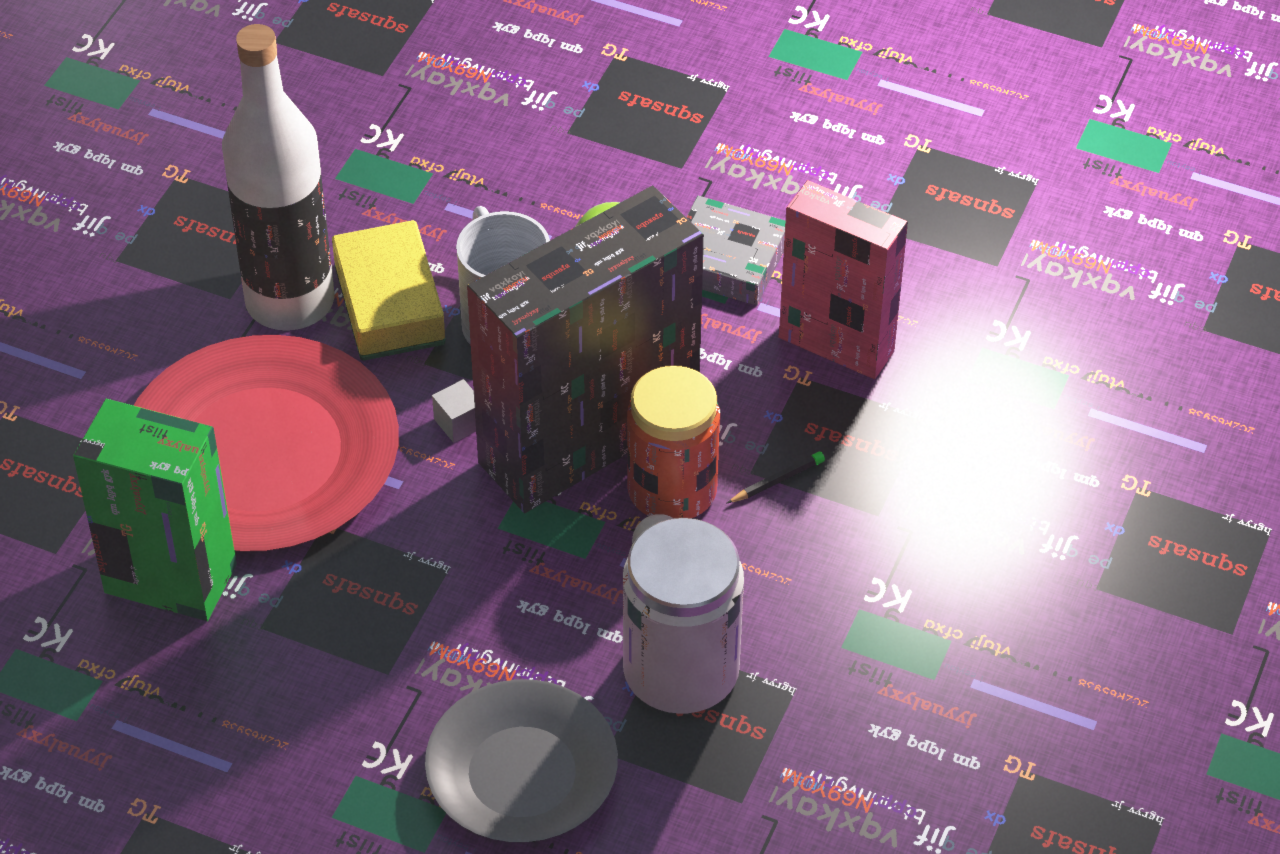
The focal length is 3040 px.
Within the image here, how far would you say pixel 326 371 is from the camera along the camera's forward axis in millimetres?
2511

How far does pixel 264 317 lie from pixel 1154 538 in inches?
29.82

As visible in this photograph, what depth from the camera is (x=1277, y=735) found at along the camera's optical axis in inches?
90.64

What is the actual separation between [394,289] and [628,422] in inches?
10.94

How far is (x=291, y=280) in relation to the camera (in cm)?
250.8

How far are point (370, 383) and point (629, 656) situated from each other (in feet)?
1.20

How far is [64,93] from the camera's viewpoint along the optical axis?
2.73 metres

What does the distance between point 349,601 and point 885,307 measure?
49.2cm

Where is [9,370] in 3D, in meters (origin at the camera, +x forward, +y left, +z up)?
(2.526, 0.524, 0.047)

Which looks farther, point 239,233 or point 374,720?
point 239,233

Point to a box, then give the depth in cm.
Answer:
(156, 508), 226.6 cm

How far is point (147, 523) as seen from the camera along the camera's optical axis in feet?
7.50

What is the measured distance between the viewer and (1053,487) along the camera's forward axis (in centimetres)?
245.2

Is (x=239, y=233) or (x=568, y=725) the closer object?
(x=568, y=725)

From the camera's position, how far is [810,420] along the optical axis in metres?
2.50

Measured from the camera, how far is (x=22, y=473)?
245.8cm

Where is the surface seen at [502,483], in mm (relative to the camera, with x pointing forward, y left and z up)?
(2441, 110, -45)

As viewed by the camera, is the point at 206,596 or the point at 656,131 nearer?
the point at 206,596
